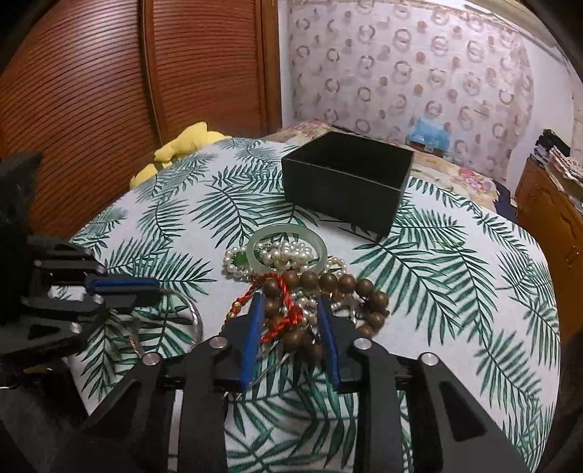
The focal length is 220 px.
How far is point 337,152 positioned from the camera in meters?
0.307

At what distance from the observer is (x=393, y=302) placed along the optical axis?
16.4 cm

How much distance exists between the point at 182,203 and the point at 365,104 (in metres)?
2.029

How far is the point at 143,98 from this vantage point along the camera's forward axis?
2.055ft

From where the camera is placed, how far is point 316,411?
4.39 inches

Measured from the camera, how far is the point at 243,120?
1133 mm

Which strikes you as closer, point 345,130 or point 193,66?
point 193,66

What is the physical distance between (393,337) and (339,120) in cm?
222.6

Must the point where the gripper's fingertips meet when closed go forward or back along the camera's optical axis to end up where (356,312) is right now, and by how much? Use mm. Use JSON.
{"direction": "forward", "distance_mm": 28}

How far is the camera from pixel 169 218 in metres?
0.257

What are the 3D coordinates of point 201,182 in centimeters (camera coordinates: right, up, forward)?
(-13.7, 9.8, 32.0)

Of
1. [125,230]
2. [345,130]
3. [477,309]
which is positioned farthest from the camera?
[345,130]

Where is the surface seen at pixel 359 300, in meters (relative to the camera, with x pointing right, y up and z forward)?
(0.053, -0.042, 0.164)

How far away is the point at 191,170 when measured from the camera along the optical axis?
0.361 metres

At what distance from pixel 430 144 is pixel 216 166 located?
184.7cm

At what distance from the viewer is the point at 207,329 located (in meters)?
0.155

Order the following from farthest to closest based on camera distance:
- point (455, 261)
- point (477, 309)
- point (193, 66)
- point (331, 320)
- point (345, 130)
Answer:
point (345, 130) > point (193, 66) > point (455, 261) > point (477, 309) > point (331, 320)

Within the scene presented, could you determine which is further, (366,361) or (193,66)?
(193,66)

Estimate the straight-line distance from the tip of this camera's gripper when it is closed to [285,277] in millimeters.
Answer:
28

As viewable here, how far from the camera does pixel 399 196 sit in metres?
0.178

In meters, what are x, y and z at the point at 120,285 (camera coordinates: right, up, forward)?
(-0.117, -0.027, 0.120)

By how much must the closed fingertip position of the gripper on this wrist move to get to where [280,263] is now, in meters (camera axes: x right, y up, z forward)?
(-0.009, 0.023, 0.045)

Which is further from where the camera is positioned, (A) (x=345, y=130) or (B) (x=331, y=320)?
(A) (x=345, y=130)

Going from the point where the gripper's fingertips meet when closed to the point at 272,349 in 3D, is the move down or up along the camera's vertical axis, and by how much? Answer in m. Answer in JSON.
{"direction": "down", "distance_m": 0.035}

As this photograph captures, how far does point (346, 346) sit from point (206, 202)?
0.259 meters

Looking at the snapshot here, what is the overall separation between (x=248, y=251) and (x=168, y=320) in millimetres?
93

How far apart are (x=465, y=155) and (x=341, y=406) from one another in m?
2.138
